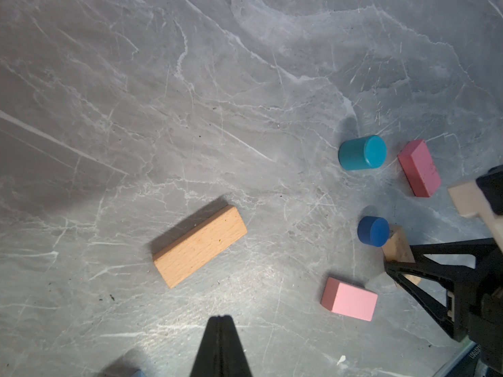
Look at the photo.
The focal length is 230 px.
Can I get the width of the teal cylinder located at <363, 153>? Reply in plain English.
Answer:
The teal cylinder located at <363, 153> is approximately 0.028 metres in width.
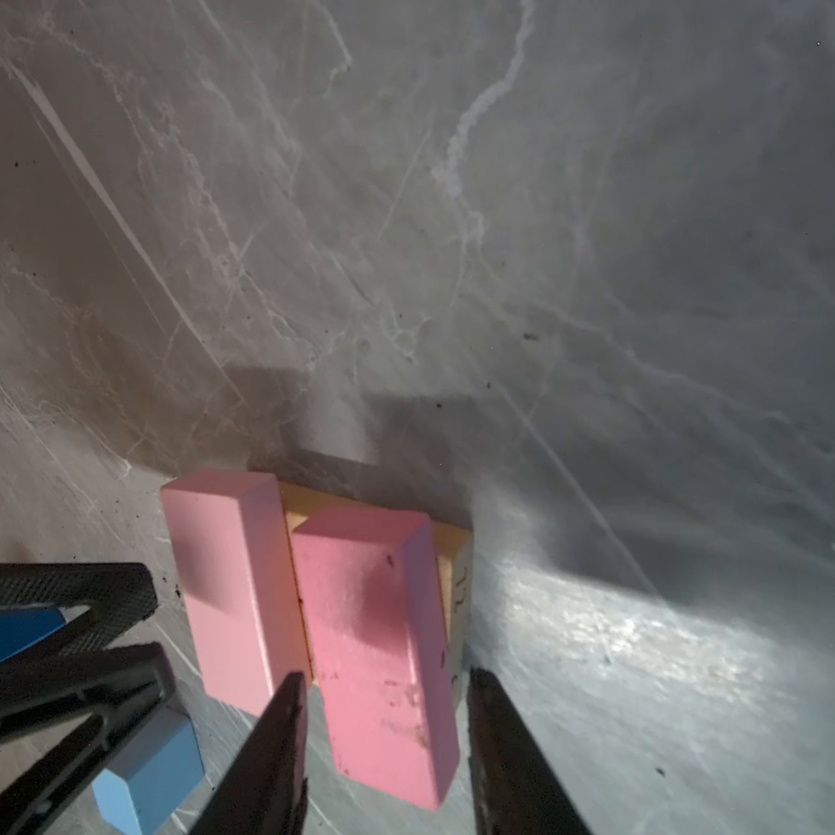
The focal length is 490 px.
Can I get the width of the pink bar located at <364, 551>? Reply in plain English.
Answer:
The pink bar located at <364, 551> is approximately 0.030 metres in width.
